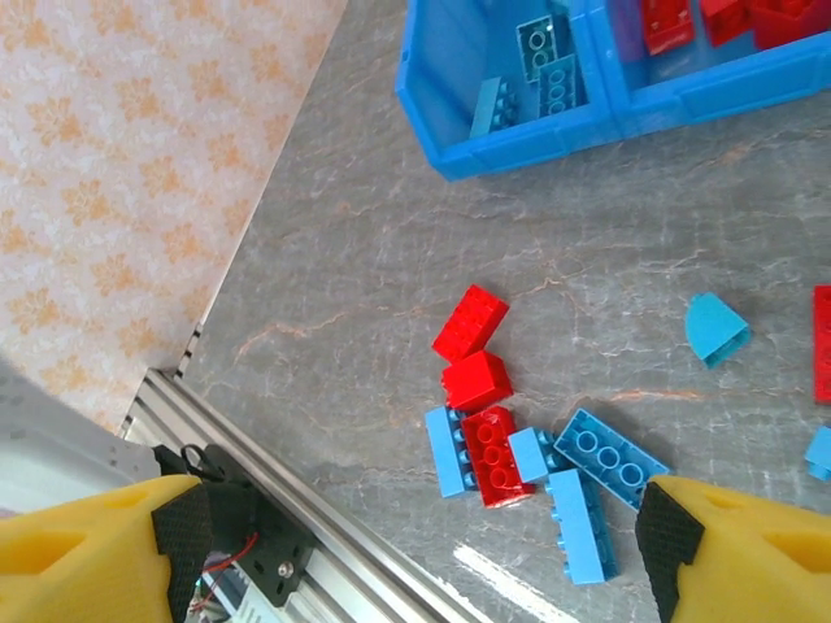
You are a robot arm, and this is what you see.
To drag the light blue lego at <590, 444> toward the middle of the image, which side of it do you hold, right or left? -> left
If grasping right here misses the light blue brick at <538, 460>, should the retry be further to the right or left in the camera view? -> right
